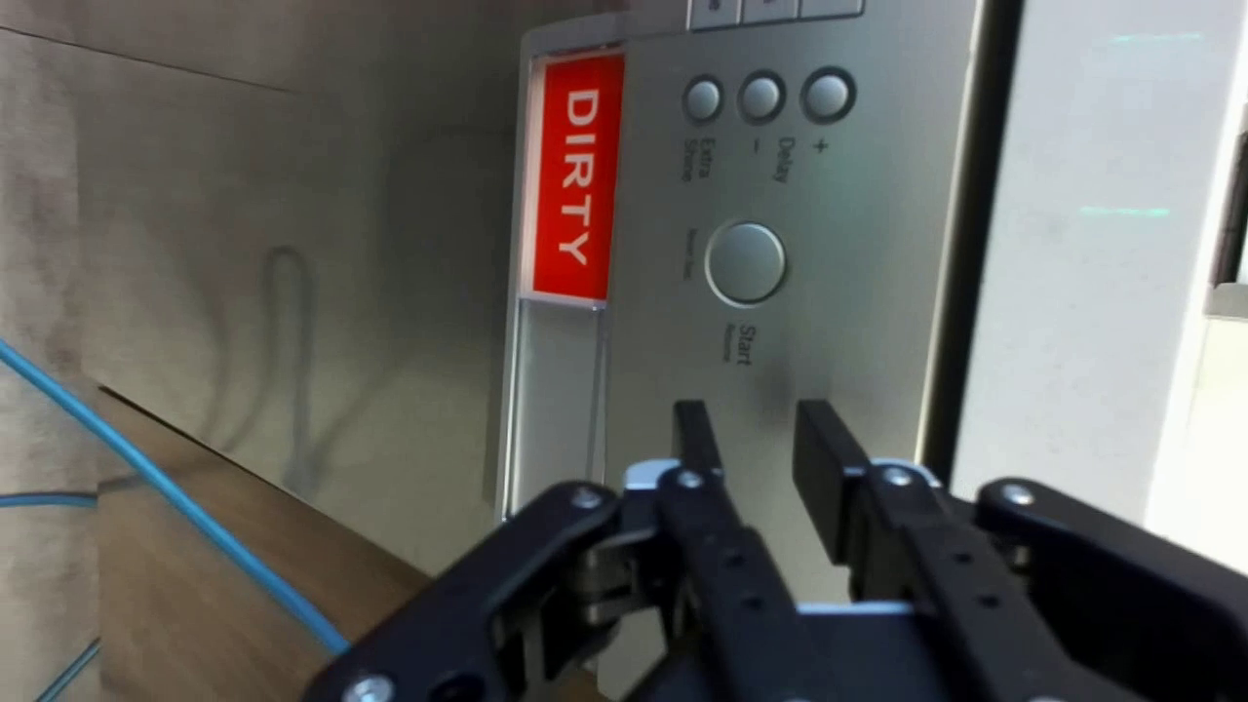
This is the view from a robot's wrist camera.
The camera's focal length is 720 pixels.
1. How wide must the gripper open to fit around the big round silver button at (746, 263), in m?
0.023 m.
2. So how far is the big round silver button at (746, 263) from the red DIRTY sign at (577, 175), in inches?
2.8 in.
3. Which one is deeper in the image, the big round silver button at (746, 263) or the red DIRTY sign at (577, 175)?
The red DIRTY sign.
